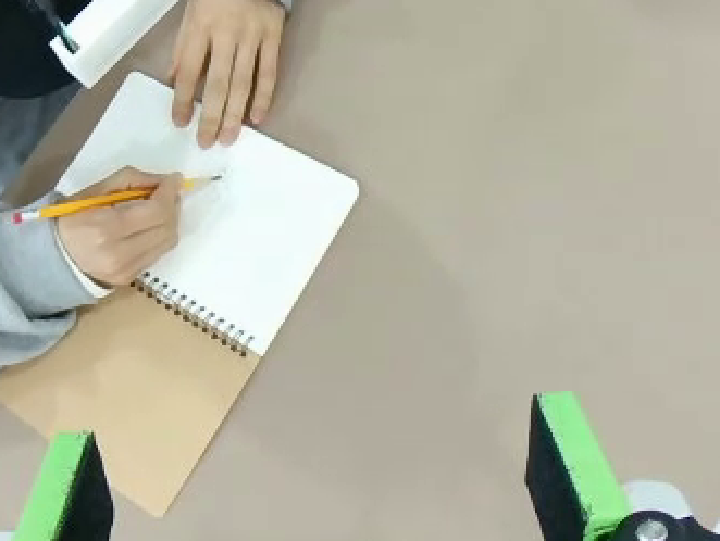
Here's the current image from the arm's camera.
Compute the depth of the surface at 410,537 in camera coordinates. Use a full sentence.

The camera is separated from the surface at 410,537 by 52.5cm.

how far is the surface at 149,411 from the surface at 410,537 in real life
Use a full sentence.

In the real scene, the surface at 410,537 and the surface at 149,411 are separated by 20.6cm, point to point.

i need the depth for the surface at 179,159
Use a full sentence.

As far as I can tell, the surface at 179,159 is 57.8cm from the camera.

If I'm looking through this camera, how far away is the surface at 251,57? Use a full sentence.

The image puts the surface at 251,57 at a depth of 54.5cm.

I'd like to know the distance between the surface at 179,159 and the surface at 301,437. Use a full sentence.

The segment joining the surface at 179,159 and the surface at 301,437 has a length of 22.6cm.

